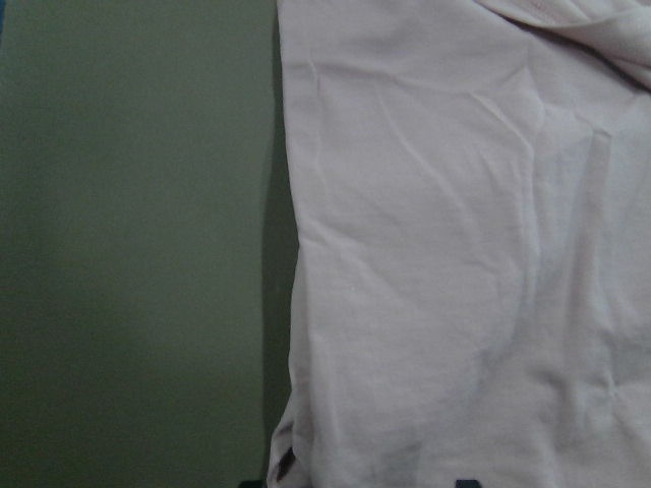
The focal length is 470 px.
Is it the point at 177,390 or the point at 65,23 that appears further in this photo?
the point at 65,23

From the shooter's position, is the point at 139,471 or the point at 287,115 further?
the point at 287,115

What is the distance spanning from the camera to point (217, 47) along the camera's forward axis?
8.12 inches

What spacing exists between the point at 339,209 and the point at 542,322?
0.316 feet

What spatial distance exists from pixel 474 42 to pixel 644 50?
8.1 centimetres

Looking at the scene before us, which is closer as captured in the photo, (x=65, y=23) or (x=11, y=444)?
(x=11, y=444)

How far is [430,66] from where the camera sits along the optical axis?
0.214 metres

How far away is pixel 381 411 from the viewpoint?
17.4 cm

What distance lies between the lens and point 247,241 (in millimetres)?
191

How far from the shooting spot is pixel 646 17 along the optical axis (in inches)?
8.80

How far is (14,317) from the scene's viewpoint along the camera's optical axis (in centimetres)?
17.5

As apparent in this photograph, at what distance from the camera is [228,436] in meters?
0.175

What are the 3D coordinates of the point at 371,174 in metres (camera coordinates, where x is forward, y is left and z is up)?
(0.200, -0.019, 0.031)

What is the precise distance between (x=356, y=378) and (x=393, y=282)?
0.041 m

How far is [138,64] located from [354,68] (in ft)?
0.303

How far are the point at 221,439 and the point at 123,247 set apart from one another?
8.2 centimetres

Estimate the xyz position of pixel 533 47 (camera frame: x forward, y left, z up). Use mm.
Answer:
(223, -98, 95)

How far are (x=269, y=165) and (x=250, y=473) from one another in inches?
4.72

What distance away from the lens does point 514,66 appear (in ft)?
0.722

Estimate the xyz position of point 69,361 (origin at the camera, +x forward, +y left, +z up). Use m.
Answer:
(0.174, 0.094, -0.042)

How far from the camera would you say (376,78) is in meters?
0.210
